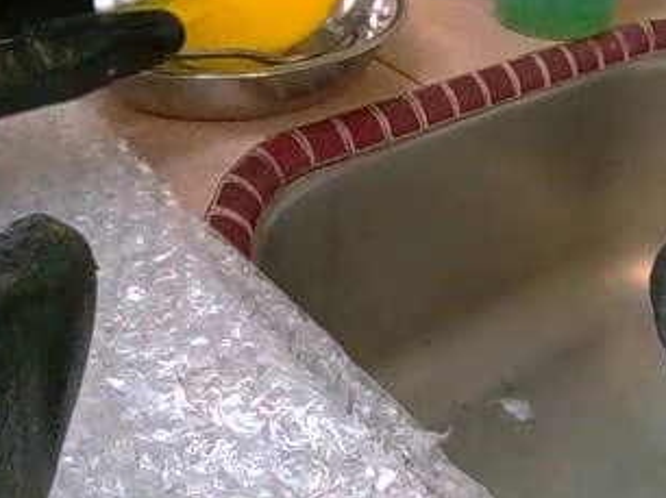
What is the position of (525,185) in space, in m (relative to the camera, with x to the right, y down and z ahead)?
(0.094, -0.031, 0.429)

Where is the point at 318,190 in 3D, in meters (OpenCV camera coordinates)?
(-0.006, -0.024, 0.350)

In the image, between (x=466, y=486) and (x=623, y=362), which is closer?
(x=466, y=486)

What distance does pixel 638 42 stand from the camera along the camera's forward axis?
0.43m

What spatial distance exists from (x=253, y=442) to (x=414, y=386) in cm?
25.5

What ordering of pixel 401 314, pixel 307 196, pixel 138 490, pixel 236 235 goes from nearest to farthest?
pixel 138 490, pixel 236 235, pixel 307 196, pixel 401 314

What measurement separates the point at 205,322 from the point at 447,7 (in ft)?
0.95

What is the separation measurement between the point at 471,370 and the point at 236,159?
0.601 feet

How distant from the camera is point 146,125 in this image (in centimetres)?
34.7

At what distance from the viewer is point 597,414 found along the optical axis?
436 millimetres

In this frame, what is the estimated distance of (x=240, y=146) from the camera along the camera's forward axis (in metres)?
0.34

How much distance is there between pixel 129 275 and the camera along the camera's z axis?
234 mm

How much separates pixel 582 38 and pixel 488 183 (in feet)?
0.29

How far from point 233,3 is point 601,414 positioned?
26.5 cm

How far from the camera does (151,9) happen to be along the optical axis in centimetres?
30.0

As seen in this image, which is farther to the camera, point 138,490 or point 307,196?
point 307,196

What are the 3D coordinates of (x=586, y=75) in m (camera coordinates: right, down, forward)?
(0.122, -0.084, 0.422)

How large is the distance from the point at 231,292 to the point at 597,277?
1.000 ft

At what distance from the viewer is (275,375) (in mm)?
201

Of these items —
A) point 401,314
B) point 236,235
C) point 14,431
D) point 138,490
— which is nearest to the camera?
point 14,431

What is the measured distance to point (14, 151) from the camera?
11.57 inches

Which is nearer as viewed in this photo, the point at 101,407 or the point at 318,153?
the point at 101,407

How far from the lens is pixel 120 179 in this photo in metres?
0.28
